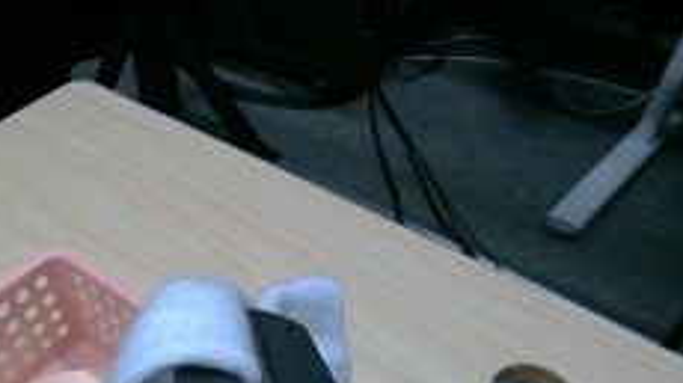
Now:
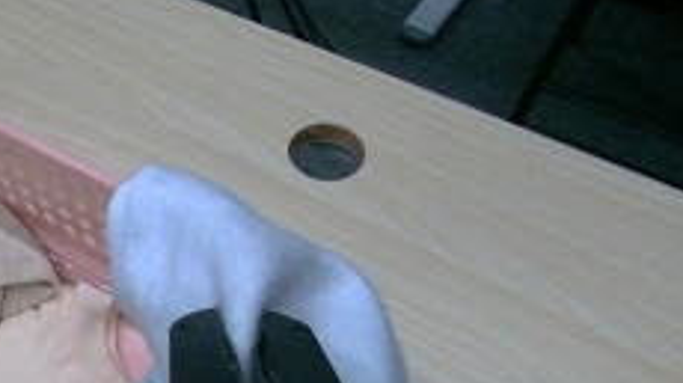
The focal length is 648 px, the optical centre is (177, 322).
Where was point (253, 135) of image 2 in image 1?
[450, 368]
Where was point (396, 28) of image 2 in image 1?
[540, 218]
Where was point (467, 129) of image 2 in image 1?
out of view
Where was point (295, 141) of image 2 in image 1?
[496, 379]
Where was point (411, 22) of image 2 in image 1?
[556, 214]
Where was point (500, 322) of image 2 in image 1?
out of view
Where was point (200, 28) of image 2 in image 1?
[391, 248]
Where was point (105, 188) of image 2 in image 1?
out of view
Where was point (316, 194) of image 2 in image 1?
out of view
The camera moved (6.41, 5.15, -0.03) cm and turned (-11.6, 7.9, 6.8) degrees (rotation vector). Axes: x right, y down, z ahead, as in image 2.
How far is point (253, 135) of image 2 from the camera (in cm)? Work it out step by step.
Same point in image 1: (450, 368)
Lens distortion: small
Without the rotation = (450, 368) rotated by (11.6, -7.9, -6.8) degrees = (348, 211)
Parallax in x = 348 − 253 = 95 px
Pixels from centre = 348 − 177 = 171 px
Depth = (focal length × move right − pixels from centre × move ahead) / parallax = (648 × 6.41 − 171 × (-0.03)) / 95 = (4153.68 − (-5.13)) / 95 = 4158.81 / 95 = 43.8 cm
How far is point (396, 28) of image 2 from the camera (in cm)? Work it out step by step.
Same point in image 1: (540, 218)
Lens distortion: small
Without the rotation = (540, 218) rotated by (11.6, -7.9, -6.8) degrees = (426, 51)
Parallax in x = 426 − 396 = 30 px
Pixels from centre = 426 − 177 = 249 px
Depth = (focal length × move right − pixels from centre × move ahead) / parallax = (648 × 6.41 − 249 × (-0.03)) / 30 = (4153.68 − (-7.47)) / 30 = 4161.15 / 30 = 138.7 cm
